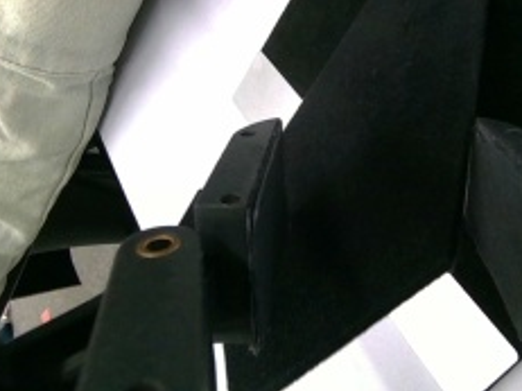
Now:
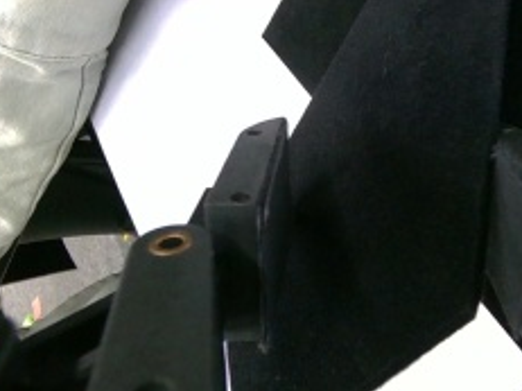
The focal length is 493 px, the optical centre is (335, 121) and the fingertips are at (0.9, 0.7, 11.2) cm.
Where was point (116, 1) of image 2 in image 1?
[121, 19]
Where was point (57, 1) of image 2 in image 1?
[66, 20]
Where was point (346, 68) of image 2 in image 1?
[339, 70]
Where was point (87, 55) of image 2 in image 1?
[94, 71]
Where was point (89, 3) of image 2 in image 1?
[96, 22]
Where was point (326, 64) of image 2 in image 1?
[320, 68]
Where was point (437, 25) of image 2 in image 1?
[422, 32]
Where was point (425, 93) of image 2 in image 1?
[411, 88]
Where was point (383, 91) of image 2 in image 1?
[372, 87]
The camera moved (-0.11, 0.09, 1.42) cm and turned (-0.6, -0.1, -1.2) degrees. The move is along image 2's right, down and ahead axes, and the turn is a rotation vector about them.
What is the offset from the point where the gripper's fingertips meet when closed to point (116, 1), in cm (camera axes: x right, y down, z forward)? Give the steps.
In image 1: (121, 19)
Lens distortion: small
Without the rotation = (121, 19) rotated by (0.6, 0.1, 1.2) degrees = (124, 9)
Shift in x = 124 - 116 = 8 px, too small to triangulate
Depth by eye: about 25.7 cm
Right of the camera = (x - centre x) * depth / focal length = (116 - 335) * 25.7 / 493 = -11.4 cm
Down from the camera = (y - centre y) * depth / focal length = (1 - 121) * 25.7 / 493 = -6.3 cm
From the fingertips = (right, down, depth) - fingertips = (-11.4, -6.3, 25.7) - (0.9, 0.7, 11.2) = (-12.3, -7.0, 14.5) cm
Is that point where the fingertips would close? no
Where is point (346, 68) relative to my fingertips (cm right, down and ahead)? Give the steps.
In image 1: (339, 70)
Lens distortion: small
Without the rotation = (339, 70) rotated by (0.6, 0.1, 1.2) degrees = (341, 65)
Shift in x = 341 - 346 = -5 px, too small to triangulate
Depth by eye: about 13.4 cm
Right of the camera = (x - centre x) * depth / focal length = (346 - 335) * 13.4 / 493 = 0.3 cm
Down from the camera = (y - centre y) * depth / focal length = (68 - 121) * 13.4 / 493 = -1.4 cm
From the fingertips = (right, down, depth) - fingertips = (0.3, -1.4, 13.4) - (0.9, 0.7, 11.2) = (-0.6, -2.1, 2.2) cm
Is that point where the fingertips would close? no
